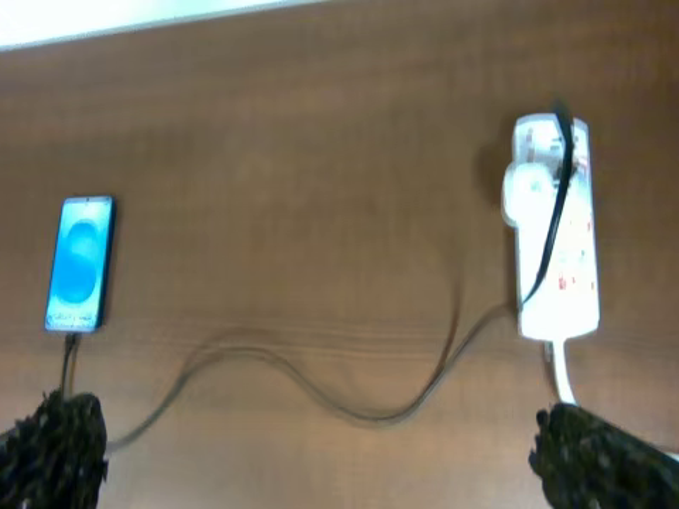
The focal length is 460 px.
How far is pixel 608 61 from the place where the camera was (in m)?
0.47

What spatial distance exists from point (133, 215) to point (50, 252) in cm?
12.2

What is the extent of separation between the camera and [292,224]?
0.51 meters

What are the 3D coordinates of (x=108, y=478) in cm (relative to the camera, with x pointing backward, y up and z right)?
(-48.9, -24.3, -25.1)

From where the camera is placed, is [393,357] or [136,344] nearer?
[393,357]

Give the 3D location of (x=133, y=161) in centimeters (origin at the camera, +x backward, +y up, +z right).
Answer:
(-56.4, 11.6, -25.7)

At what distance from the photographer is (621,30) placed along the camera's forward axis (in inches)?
18.86

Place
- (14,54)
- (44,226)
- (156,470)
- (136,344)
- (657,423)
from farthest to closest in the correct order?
1. (14,54)
2. (44,226)
3. (136,344)
4. (156,470)
5. (657,423)

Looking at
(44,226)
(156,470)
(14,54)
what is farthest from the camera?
(14,54)

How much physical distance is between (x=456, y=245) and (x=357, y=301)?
0.12 m

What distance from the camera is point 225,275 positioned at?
509 mm

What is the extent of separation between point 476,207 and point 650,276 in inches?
6.63

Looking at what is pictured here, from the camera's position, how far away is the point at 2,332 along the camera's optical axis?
55.2 cm

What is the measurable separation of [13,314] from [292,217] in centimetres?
37.3

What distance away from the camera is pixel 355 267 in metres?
0.48

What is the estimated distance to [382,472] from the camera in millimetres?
438

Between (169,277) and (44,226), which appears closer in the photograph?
(169,277)

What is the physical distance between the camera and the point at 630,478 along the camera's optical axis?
7.0 cm

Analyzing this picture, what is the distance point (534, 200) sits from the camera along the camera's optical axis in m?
0.40

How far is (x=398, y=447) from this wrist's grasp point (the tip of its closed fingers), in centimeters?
38.1

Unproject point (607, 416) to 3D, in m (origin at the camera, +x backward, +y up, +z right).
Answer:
(-0.411, -0.144, 0.238)

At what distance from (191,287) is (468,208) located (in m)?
0.31

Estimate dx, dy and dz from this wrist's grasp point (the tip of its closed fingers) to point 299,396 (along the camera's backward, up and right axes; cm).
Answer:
(-37.2, -11.0, -3.9)

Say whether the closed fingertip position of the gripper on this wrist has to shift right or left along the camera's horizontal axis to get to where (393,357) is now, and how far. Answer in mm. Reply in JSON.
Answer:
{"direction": "right", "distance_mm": 56}

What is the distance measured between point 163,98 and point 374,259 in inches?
13.50

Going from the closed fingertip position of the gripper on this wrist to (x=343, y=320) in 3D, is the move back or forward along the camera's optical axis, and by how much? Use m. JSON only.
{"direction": "forward", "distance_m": 0.379}

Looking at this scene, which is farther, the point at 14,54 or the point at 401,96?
the point at 14,54
